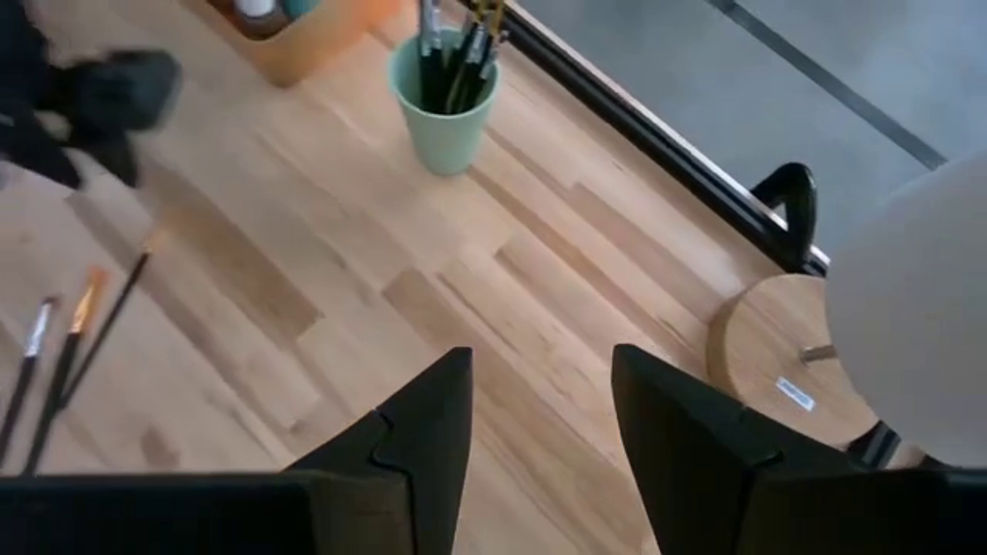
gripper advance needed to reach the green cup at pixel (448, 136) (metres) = 0.305
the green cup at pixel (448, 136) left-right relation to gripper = left
